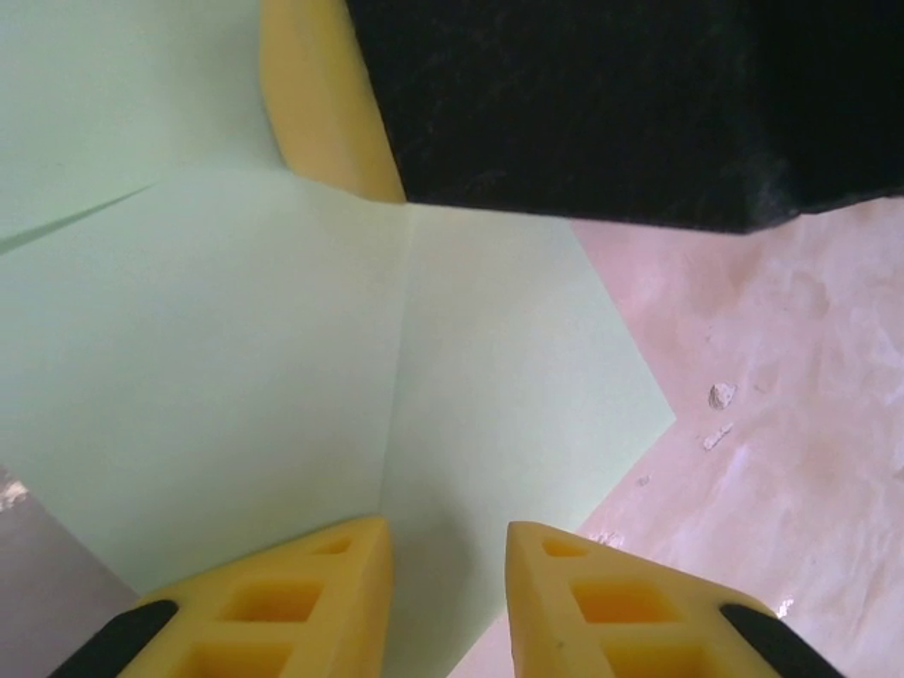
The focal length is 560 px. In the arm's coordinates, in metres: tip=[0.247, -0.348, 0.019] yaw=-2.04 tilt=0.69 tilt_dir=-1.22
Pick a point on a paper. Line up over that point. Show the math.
Paper: pixel (284, 367)
Spot straight below the gripper: (432, 537)
Offset right in the picture ≈ -0.026 m
Offset up in the picture ≈ 0.031 m
Picture right, in the arm's axes = (cos(yaw), sin(yaw)) = (cos(-2.04), sin(-2.04)) = (-0.452, -0.892)
Picture up, in the arm's axes = (-sin(yaw), cos(yaw)) = (0.892, -0.452)
Move = offset right × picture right + offset up × picture up = -0.026 × (-0.452, -0.892) + 0.031 × (0.892, -0.452) = (0.039, 0.009) m
New position = tip + move = (0.247, -0.348) + (0.039, 0.009) = (0.286, -0.339) m
Distance to move = √(0.039² + 0.009²) = 0.040 m
Lined up to begin with (within 0.02 m)? 0.040 ≥ 0.02, so no
